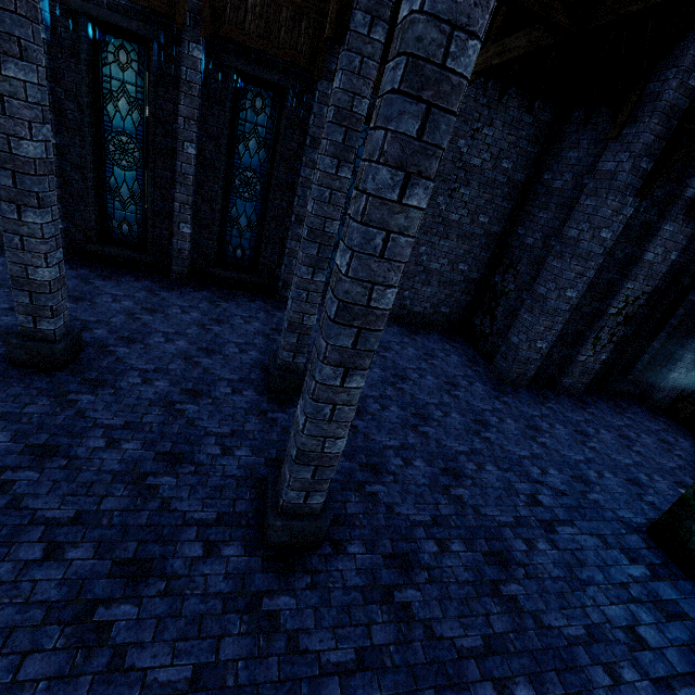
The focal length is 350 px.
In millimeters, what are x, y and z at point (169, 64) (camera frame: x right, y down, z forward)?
(-4048, -6449, 7922)

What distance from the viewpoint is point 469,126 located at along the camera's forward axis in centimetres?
946

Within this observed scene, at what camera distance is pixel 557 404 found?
977cm

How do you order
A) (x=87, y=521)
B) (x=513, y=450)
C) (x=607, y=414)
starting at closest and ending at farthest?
(x=87, y=521) < (x=513, y=450) < (x=607, y=414)

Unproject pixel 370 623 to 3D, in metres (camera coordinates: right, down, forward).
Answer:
(0.25, 2.95, 3.71)

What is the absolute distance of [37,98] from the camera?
4.24 m

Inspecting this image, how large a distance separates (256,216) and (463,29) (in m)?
8.79

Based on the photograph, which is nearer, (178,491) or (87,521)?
(87,521)

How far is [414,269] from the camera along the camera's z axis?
11.2m

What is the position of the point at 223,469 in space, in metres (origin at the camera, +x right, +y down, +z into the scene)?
(-1.75, 1.72, 4.90)

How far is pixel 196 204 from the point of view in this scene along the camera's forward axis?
9.39m

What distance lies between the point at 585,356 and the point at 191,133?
11991 millimetres

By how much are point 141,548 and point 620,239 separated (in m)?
11.3

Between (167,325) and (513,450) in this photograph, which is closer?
(513,450)

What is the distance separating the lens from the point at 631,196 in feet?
25.4

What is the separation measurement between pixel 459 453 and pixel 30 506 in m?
6.31

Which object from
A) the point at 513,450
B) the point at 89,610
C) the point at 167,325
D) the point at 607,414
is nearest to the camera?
the point at 89,610

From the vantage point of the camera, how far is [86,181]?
8.71 meters

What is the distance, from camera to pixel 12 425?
15.2 ft

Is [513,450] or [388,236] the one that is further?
[513,450]

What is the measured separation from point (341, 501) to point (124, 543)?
263 centimetres

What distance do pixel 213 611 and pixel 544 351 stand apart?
9440 mm

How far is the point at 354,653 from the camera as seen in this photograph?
344 cm
